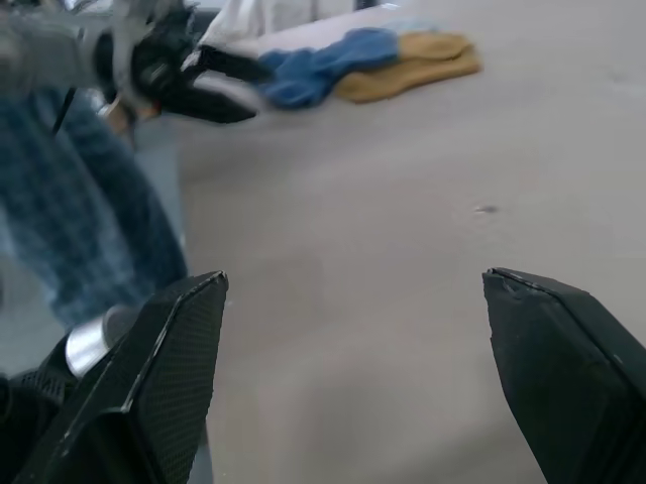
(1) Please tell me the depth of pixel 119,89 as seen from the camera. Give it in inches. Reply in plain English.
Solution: Approximately 11.9 inches.
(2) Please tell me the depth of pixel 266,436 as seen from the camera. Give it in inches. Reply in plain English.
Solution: Approximately 5.7 inches.
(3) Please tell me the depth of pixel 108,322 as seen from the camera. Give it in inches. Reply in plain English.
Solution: Approximately 15.3 inches.
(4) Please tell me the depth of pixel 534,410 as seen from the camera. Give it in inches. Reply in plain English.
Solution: Approximately 2.9 inches.
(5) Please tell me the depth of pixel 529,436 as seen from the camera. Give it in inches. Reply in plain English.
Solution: Approximately 3.0 inches.
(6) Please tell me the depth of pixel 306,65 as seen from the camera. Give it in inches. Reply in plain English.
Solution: Approximately 16.4 inches.
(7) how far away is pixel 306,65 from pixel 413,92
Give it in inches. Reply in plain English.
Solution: ~4.7 inches
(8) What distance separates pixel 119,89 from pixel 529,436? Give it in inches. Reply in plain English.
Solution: My estimate is 13.2 inches.
